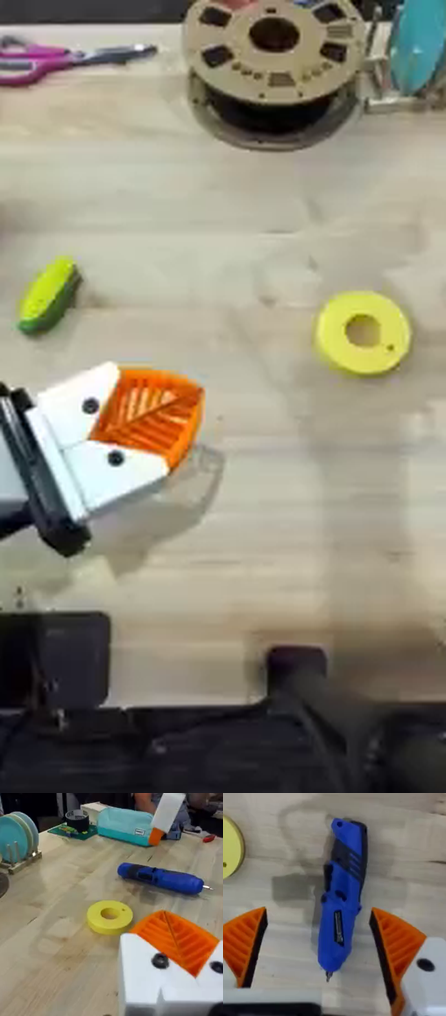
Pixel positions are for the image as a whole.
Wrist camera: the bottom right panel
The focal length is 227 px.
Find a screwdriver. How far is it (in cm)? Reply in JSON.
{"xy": [342, 910], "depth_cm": 28.8}
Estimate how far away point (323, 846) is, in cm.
30.4
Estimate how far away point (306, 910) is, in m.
0.332
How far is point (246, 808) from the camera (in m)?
0.288
